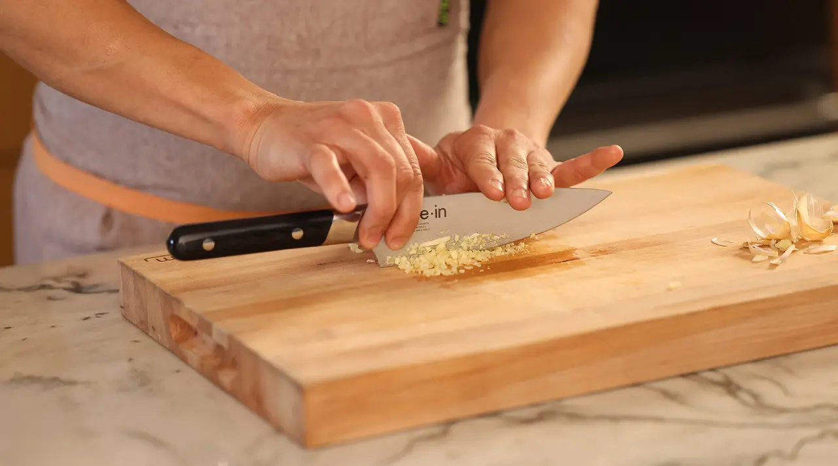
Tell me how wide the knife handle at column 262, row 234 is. 0.024 meters
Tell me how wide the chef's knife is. 0.045 meters
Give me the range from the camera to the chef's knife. 1.107 meters
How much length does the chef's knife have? 0.323 meters
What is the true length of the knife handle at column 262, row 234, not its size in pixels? 0.136 meters
